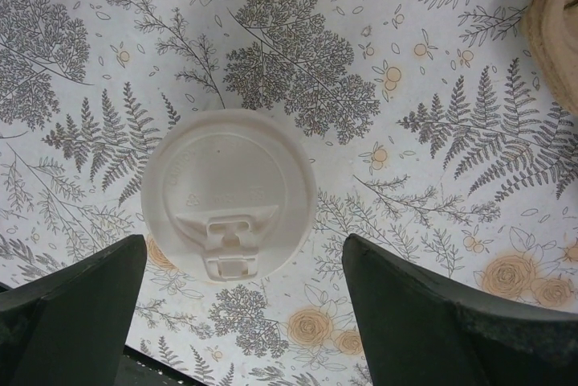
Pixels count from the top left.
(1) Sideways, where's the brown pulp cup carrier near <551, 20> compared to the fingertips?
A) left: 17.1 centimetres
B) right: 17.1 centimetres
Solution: B
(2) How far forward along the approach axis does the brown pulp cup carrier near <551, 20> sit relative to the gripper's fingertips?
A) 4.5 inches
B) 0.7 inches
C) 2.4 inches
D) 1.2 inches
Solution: A
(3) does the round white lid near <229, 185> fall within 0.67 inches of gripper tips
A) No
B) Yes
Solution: A
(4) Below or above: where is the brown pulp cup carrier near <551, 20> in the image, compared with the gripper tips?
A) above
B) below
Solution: A
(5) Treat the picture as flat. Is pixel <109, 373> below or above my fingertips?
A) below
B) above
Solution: A
